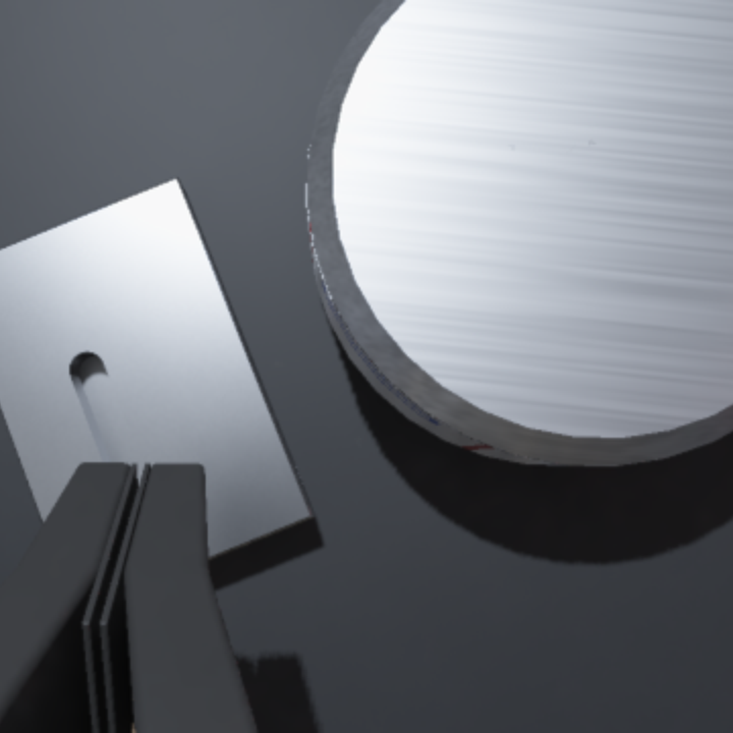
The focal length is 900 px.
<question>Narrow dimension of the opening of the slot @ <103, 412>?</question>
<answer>0.6 centimeters</answer>
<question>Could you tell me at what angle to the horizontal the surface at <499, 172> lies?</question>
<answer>0 deg</answer>
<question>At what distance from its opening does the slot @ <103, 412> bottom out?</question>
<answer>0.6 centimeters</answer>
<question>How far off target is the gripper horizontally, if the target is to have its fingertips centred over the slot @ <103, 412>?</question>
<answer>2.4 centimeters</answer>
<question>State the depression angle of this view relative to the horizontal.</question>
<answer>84 deg</answer>
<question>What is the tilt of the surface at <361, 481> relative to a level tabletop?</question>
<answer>0 deg</answer>
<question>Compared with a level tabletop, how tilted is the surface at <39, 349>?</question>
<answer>0 deg</answer>
